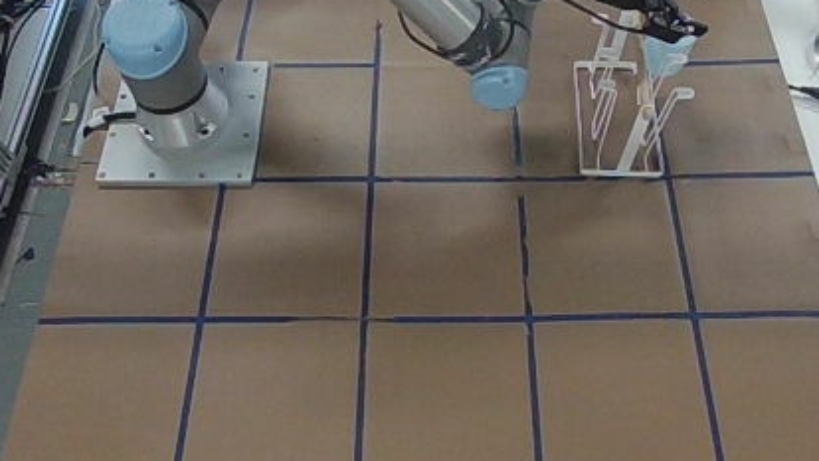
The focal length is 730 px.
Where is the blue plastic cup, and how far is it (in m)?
(661, 58), 1.136 m
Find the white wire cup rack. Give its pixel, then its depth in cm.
(622, 109), 123.7 cm
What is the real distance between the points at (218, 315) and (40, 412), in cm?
26.4
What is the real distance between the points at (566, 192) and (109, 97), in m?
0.791
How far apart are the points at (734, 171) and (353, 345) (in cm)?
66.7
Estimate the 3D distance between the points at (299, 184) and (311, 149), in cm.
7.1
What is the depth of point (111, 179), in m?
1.178
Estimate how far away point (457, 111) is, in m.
1.247
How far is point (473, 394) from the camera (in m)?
1.006
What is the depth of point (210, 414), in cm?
99.6
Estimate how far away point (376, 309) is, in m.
1.069
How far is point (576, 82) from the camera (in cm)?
127.0
